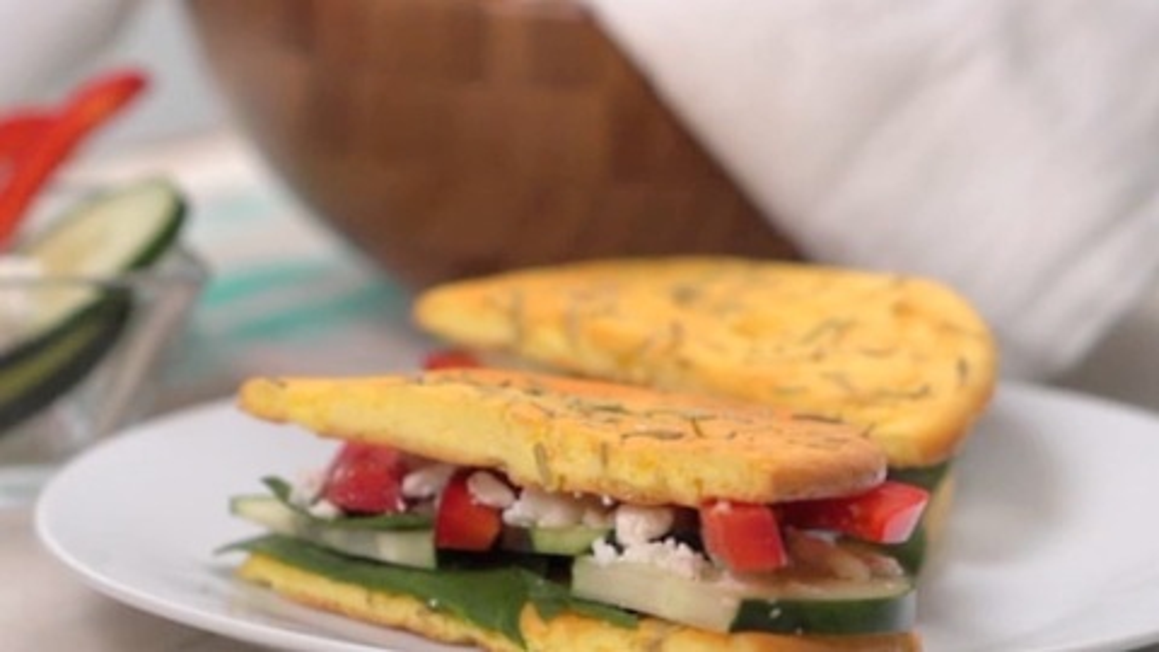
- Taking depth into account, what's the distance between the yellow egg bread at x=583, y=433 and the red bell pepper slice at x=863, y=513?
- The distance is about 1.8 inches.
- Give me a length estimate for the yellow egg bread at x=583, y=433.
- 4.1 inches end to end.
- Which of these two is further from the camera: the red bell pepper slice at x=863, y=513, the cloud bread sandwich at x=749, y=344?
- The cloud bread sandwich, by depth.
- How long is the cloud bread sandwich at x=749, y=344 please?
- That's around 4.4 inches.
